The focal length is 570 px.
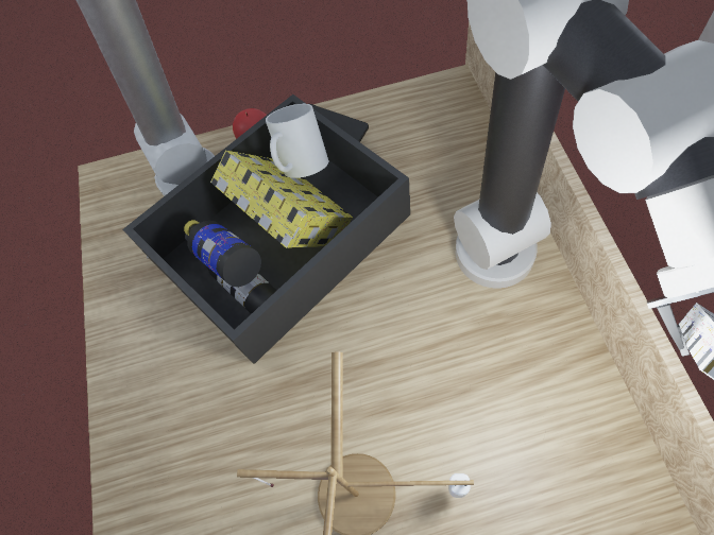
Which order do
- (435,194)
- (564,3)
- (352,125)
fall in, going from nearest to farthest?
(564,3) → (435,194) → (352,125)

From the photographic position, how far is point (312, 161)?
1.010 metres

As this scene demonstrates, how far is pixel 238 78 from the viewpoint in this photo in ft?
7.951

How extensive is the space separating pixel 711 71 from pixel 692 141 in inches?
2.58

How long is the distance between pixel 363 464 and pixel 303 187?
493mm

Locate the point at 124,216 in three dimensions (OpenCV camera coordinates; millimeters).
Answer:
(-462, -103, 1152)

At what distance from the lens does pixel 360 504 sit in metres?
0.848

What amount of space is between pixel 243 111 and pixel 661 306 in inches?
34.31

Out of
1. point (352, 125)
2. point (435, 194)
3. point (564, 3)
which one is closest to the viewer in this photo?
point (564, 3)

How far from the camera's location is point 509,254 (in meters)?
0.907

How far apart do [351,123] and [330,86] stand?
1246 millimetres

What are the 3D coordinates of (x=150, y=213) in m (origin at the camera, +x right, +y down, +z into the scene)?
(-0.357, -0.093, 0.999)

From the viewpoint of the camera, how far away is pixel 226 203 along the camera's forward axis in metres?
1.130

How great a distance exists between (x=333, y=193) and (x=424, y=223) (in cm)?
19.2

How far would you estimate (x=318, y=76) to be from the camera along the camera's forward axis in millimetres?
2381

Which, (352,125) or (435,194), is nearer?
(435,194)

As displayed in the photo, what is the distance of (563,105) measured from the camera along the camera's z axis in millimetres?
2182

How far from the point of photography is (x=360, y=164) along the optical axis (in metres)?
1.056

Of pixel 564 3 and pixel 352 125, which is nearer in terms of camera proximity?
pixel 564 3

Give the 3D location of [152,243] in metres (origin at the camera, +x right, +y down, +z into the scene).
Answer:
(-0.371, -0.043, 1.047)

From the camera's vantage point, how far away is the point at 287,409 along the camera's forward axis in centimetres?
94.0

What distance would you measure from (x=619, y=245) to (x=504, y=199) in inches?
50.39
